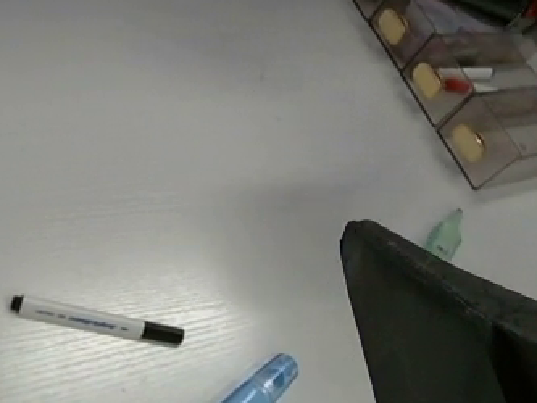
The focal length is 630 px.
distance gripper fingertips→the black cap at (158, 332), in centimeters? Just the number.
31.1
